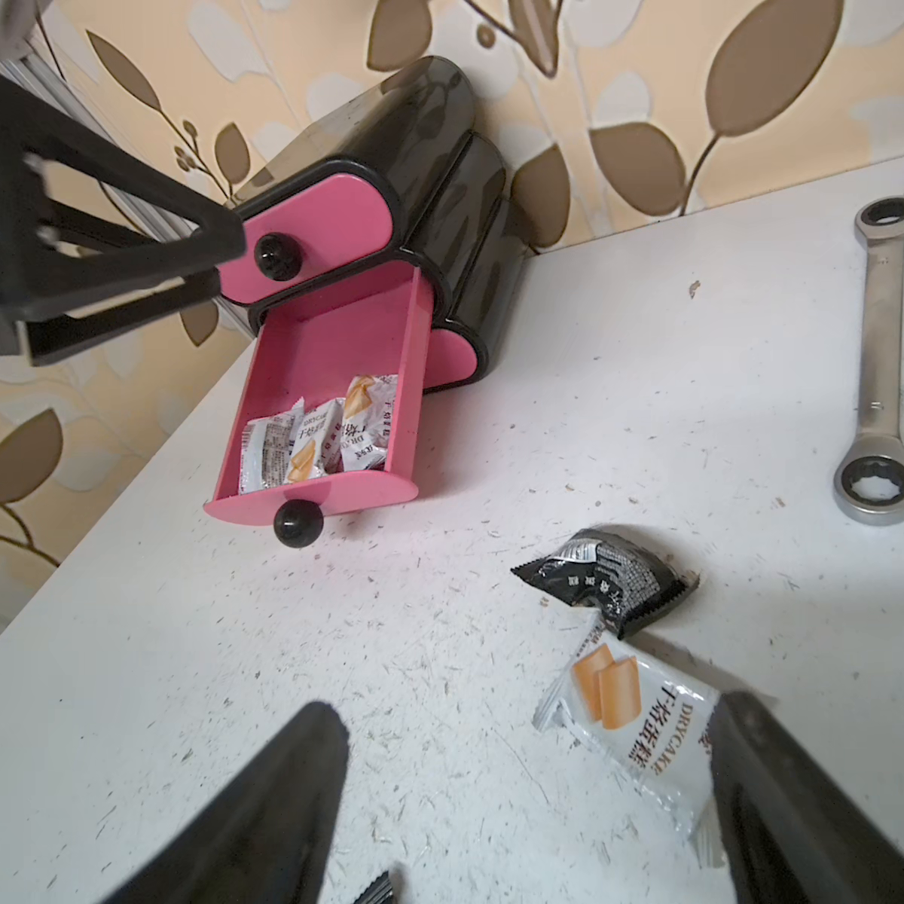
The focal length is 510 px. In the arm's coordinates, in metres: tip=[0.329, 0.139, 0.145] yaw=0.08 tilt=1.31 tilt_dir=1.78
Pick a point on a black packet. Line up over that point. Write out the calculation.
Black packet: pixel (599, 569)
Where the gripper would land: (687, 872)
Gap right in the image: about -0.010 m
Gap up in the image: about 0.103 m
Image right, in the arm's axes = (cos(yaw), sin(yaw)) = (cos(0.08), sin(0.08)) = (0.997, 0.080)
Image up, in the arm's axes = (-sin(yaw), cos(yaw)) = (-0.080, 0.997)
Move = gap right * image right + gap up * image up = -0.010 * (0.997, 0.080) + 0.103 * (-0.080, 0.997) = (-0.018, 0.102) m
Goal = tip + move = (0.329, 0.139) + (-0.018, 0.102) = (0.311, 0.241) m
Length of the move = sqrt((-0.018)^2 + 0.102^2) = 0.104 m
Lined up before moving (within 0.02 m)? 0.104 >= 0.02, so no
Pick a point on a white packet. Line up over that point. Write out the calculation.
White packet: pixel (373, 390)
Where the gripper would land: (687, 872)
Gap right in the image: about -0.139 m
Gap up in the image: about 0.242 m
Image right, in the arm's axes = (cos(yaw), sin(yaw)) = (cos(0.08), sin(0.08)) = (0.997, 0.080)
Image up, in the arm's axes = (-sin(yaw), cos(yaw)) = (-0.080, 0.997)
Move = gap right * image right + gap up * image up = -0.139 * (0.997, 0.080) + 0.242 * (-0.080, 0.997) = (-0.158, 0.230) m
Goal = tip + move = (0.329, 0.139) + (-0.158, 0.230) = (0.171, 0.369) m
Length of the move = sqrt((-0.158)^2 + 0.230^2) = 0.279 m
Lined up before moving (within 0.02 m)? 0.279 >= 0.02, so no
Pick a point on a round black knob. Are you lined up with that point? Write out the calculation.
Round black knob: pixel (277, 249)
Where the gripper would land: (687, 872)
Gap right in the image: about -0.174 m
Gap up in the image: about 0.307 m
Image right, in the arm's axes = (cos(yaw), sin(yaw)) = (cos(0.08), sin(0.08)) = (0.997, 0.080)
Image up, in the arm's axes = (-sin(yaw), cos(yaw)) = (-0.080, 0.997)
Move = gap right * image right + gap up * image up = -0.174 * (0.997, 0.080) + 0.307 * (-0.080, 0.997) = (-0.198, 0.292) m
Goal = tip + move = (0.329, 0.139) + (-0.198, 0.292) = (0.131, 0.431) m
Length of the move = sqrt((-0.198)^2 + 0.292^2) = 0.353 m
Lined up (within 0.02 m)? 0.353 >= 0.02, so no
